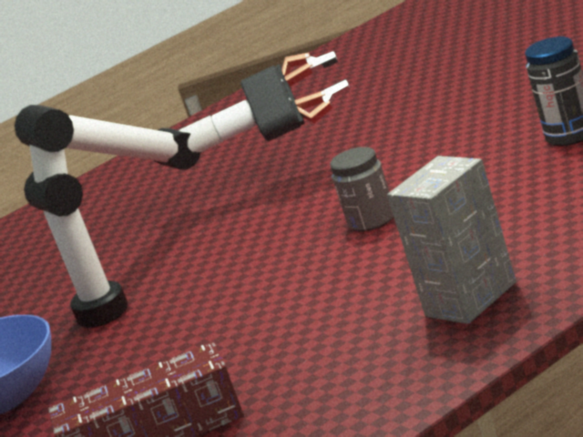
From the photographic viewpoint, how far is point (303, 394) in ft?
5.657

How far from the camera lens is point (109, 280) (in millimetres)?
2096

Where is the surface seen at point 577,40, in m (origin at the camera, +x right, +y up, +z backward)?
(0.469, 0.291, -2.484)

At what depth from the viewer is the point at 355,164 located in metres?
2.027

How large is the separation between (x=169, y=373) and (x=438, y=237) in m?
0.341

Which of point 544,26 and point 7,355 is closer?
point 7,355

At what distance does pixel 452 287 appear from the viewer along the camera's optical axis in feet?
5.709

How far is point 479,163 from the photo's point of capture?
5.717 feet

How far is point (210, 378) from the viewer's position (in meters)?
1.695

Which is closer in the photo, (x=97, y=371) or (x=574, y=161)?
(x=97, y=371)

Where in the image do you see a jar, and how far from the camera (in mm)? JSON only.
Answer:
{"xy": [362, 188], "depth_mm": 2036}

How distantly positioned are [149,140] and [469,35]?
0.744m

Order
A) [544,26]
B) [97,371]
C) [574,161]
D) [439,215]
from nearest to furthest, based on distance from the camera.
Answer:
[439,215]
[97,371]
[574,161]
[544,26]

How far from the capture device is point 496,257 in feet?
5.832

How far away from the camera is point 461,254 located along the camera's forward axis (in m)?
1.734

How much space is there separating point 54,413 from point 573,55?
867 millimetres

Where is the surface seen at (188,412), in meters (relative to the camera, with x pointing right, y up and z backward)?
(-0.116, -0.218, -1.702)

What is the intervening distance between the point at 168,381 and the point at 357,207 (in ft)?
1.507
